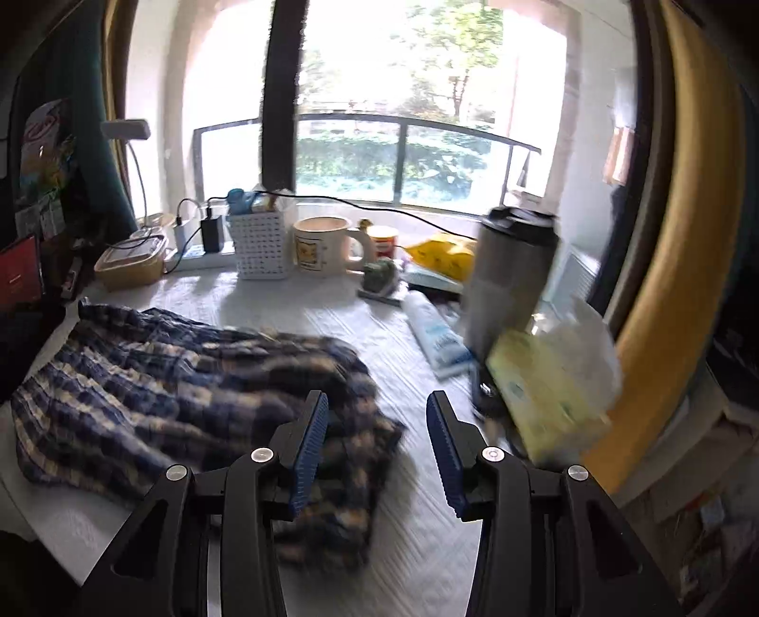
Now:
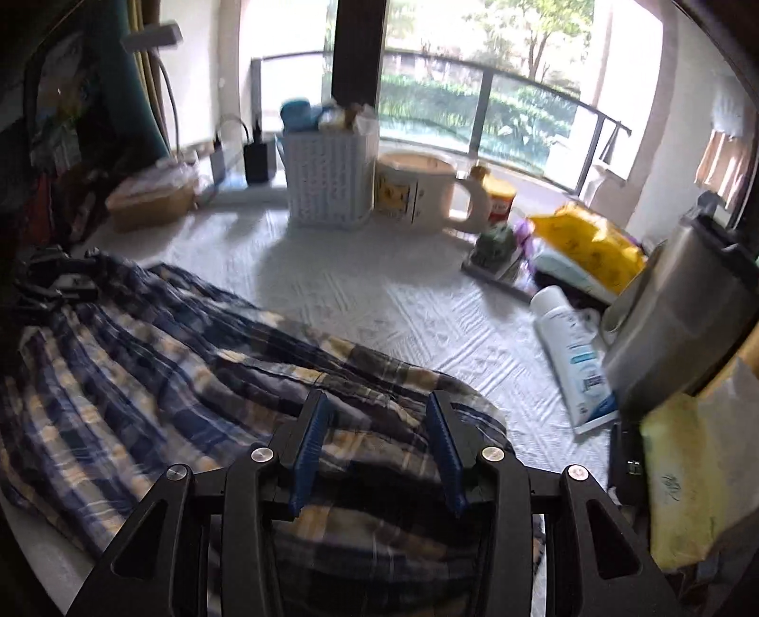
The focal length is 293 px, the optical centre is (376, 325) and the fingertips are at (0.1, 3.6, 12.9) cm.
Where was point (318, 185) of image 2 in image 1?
[255, 250]
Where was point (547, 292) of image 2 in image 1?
[411, 295]
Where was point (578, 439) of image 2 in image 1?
[439, 379]
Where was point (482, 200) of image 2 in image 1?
[369, 245]
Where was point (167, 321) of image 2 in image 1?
[166, 338]
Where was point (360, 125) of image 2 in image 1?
[279, 204]
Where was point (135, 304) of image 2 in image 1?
[140, 334]
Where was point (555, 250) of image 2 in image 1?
[423, 268]
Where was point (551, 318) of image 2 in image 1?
[413, 310]
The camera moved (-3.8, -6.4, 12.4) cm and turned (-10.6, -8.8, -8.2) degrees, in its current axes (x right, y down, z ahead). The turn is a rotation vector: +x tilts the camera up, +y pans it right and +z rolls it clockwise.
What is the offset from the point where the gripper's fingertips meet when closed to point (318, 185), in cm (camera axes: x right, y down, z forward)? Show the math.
Match in image 1: (255, 250)
Lens distortion: small
Corrected for the turn = (255, 250) rotated by (10.6, 8.8, 8.2) degrees = (314, 180)
Parallax in y = 180 - 185 = -5 px, too small to triangulate
Estimated depth ≈ 28.9 cm
Right of the camera ≈ -6.4 cm
Down from the camera ≈ -15.2 cm
Offset = (right, down, depth) - fingertips = (-6.4, -15.2, 28.9) - (0.1, 3.6, 12.9) = (-6.5, -18.8, 16.0) cm
Between the fingers? no
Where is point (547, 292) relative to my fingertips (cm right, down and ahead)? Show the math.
Match in image 1: (411, 295)
Lens distortion: too large to triangulate
Estimated depth ≈ 21.4 cm
Right of the camera ≈ 14.3 cm
Down from the camera ≈ -2.8 cm
Offset = (right, down, depth) - fingertips = (14.3, -2.8, 21.4) - (0.1, 3.6, 12.9) = (14.2, -6.4, 8.5) cm
Between the fingers? no
